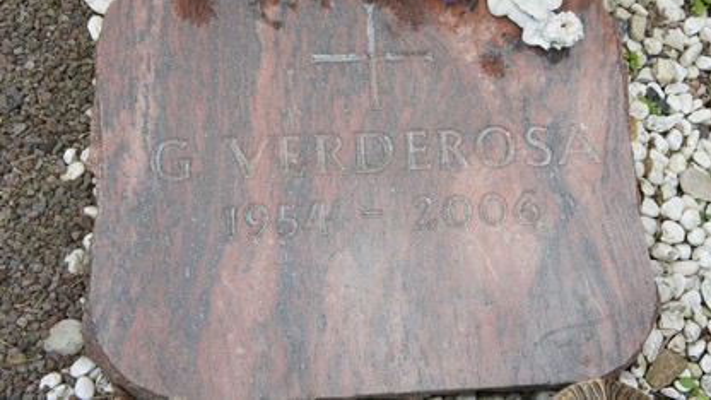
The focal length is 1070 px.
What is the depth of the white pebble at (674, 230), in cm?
125.5
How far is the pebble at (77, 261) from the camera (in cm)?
118.3
